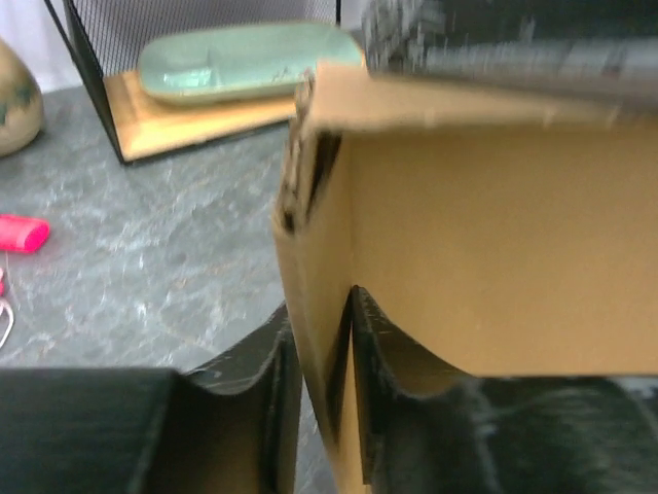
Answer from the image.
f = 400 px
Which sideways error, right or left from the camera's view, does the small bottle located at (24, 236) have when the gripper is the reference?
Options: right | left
left
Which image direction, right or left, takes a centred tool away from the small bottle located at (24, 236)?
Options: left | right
right
